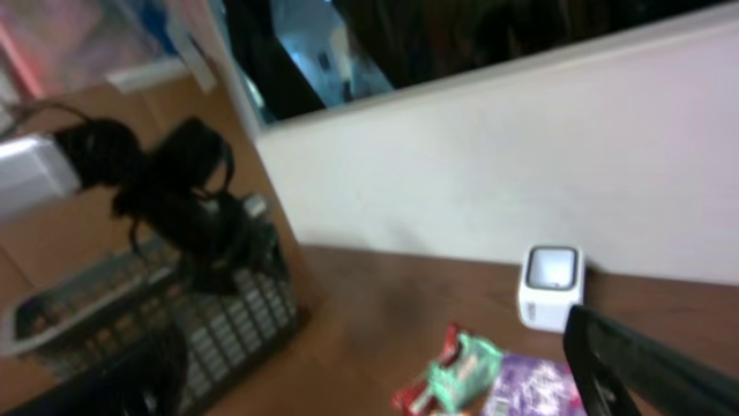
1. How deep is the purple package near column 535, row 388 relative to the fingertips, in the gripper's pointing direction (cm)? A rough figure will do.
Something like 23 cm.
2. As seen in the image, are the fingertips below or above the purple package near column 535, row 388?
In the image, the fingertips are above the purple package near column 535, row 388.
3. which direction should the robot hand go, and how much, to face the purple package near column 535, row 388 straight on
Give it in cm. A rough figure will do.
Needs 19 cm right and 29 cm down to point at the purple package near column 535, row 388.
